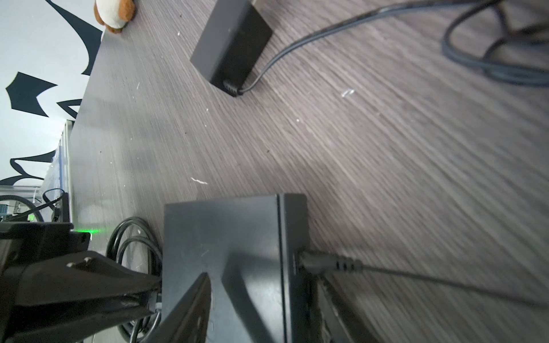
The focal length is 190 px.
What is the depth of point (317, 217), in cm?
10.0
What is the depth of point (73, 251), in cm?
16.5
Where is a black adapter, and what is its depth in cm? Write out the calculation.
Pixel: (237, 32)
Edges: (204, 27), (258, 58)
Apparent size = √((258 - 204)² + (58 - 27)²) = 62 px
Actual size ≈ 4.0 cm
Distance = focal length · actual size / apparent size = 190 · 4.0 / 62 = 12.3 cm
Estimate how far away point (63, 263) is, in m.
0.136
